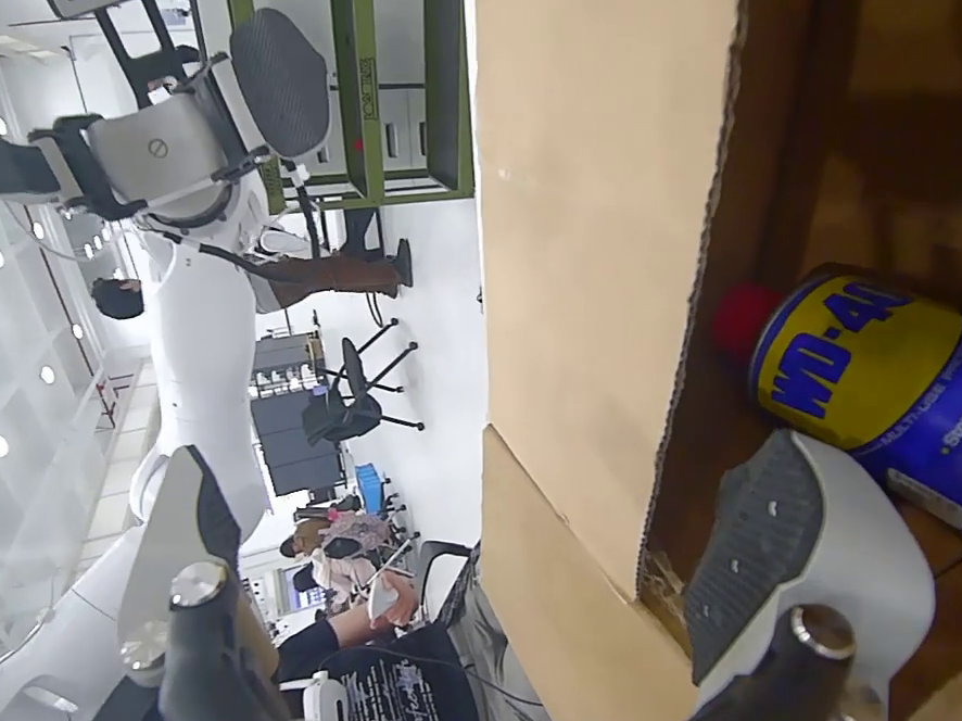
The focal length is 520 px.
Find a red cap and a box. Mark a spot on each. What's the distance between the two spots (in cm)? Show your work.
Red cap: pixel (748, 305), depth ≈ 21.5 cm
Box: pixel (724, 78), depth ≈ 8.3 cm
Gap across the image ≈ 7.3 cm
Depth gap = 21.5 - 8.3 = 13.2 cm
Distance = √(gap across the image² + depth gap²) = √(7.3² + 13.2²) = 15.1 cm
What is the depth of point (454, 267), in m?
2.402
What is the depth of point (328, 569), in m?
3.980
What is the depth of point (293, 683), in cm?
99.1
